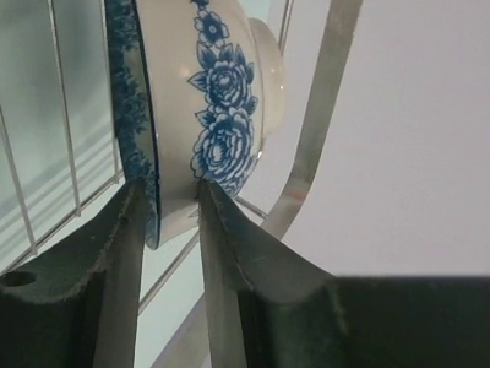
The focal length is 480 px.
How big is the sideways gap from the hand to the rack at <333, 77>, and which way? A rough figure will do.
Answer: Right by 8 cm.
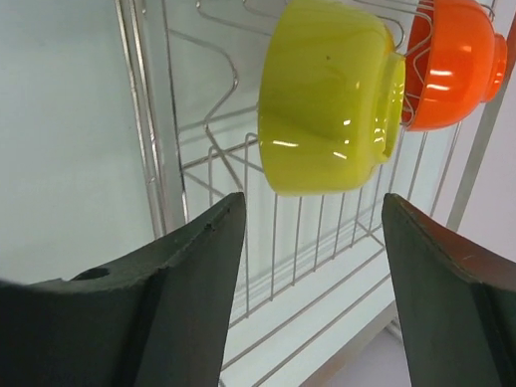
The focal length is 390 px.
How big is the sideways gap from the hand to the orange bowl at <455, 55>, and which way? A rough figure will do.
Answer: Right by 9 cm.
